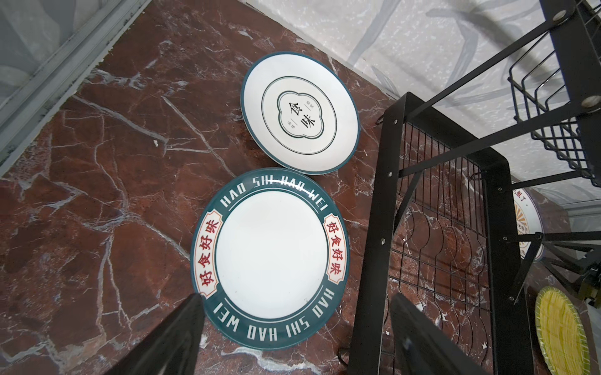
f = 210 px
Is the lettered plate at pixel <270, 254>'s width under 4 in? No
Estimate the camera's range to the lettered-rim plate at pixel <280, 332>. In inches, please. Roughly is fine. The depth is 10 in.
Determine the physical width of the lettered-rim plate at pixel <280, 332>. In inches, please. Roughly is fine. The lettered-rim plate at pixel <280, 332>: about 8 in.
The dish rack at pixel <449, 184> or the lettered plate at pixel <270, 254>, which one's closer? The lettered plate, I think.
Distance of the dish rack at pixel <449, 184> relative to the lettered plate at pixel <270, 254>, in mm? approx 410 mm
